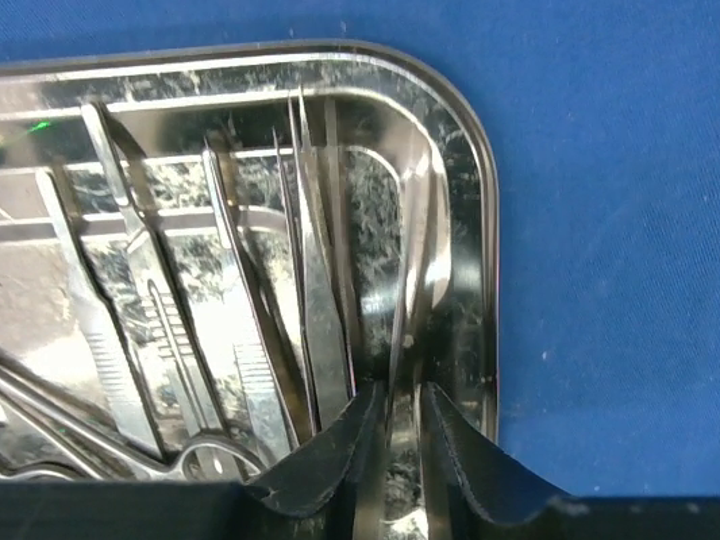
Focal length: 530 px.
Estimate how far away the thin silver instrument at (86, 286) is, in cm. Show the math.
True size ≈ 8.3 cm
Edge pixels: (44, 170), (148, 453)
Size in the image = √((148 - 44)² + (453 - 170)²) = 302 px
Depth = focal length · true size / size in the image = 530 · 8.3 / 302 = 14.6 cm
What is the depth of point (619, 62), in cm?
11.3
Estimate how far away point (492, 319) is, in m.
0.137
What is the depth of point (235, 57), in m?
0.112
